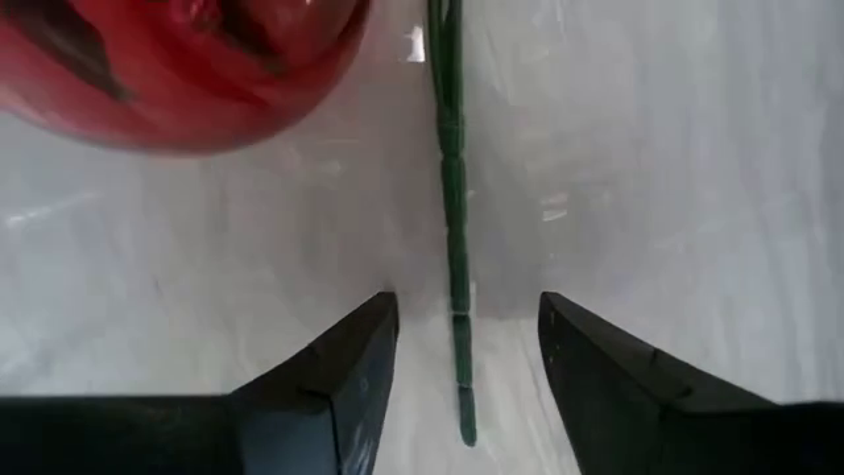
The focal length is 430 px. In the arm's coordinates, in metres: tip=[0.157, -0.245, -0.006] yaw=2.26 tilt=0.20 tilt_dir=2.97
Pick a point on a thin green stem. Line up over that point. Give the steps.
Thin green stem: at (454, 198)
Where the gripper would land: (465, 307)
Gap right in the image ≈ -0.003 m
Gap up in the image ≈ 0.029 m
Image right, in the arm's axes = (cos(yaw), sin(yaw)) = (cos(2.26), sin(2.26)) = (-0.636, 0.772)
Image up, in the arm's axes = (-sin(yaw), cos(yaw)) = (-0.772, -0.636)
Move = gap right × image right + gap up × image up = -0.003 × (-0.636, 0.772) + 0.029 × (-0.772, -0.636) = (-0.020, -0.021) m
Target = tip + move = (0.157, -0.245) + (-0.020, -0.021) = (0.137, -0.266) m
Distance to move = √((-0.020)² + (-0.021)²) = 0.029 m
Lined up already (within 0.02 m)? 0.029 ≥ 0.02, so no
